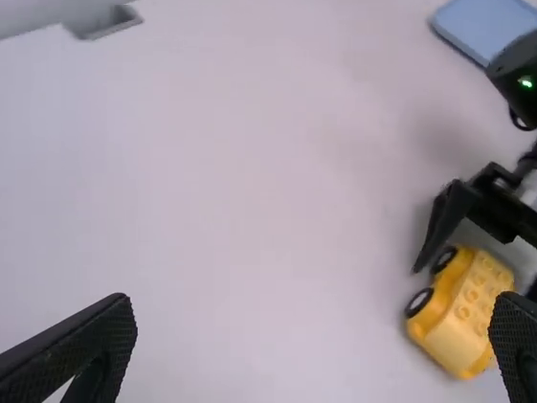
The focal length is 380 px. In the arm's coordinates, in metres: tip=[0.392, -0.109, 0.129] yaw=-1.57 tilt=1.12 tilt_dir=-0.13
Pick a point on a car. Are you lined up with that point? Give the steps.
Car: at (461, 313)
Spot straight below the gripper: (246, 394)
Error right in the picture ≈ 0.136 m
Error up in the picture ≈ 0.047 m
Picture right, in the arm's axes = (cos(yaw), sin(yaw)) = (cos(-1.57), sin(-1.57)) = (0.001, -1.000)
Picture up, in the arm's axes = (-sin(yaw), cos(yaw)) = (1.000, 0.001)
Move = error right * picture right + error up * picture up = 0.136 * (0.001, -1.000) + 0.047 * (1.000, 0.001) = (0.047, -0.136) m
Target = tip + move = (0.392, -0.109) + (0.047, -0.136) = (0.439, -0.245) m
Distance to move = sqrt(0.047^2 + (-0.136)^2) = 0.144 m
Lined up (within 0.02 m)? 0.144 >= 0.02, so no
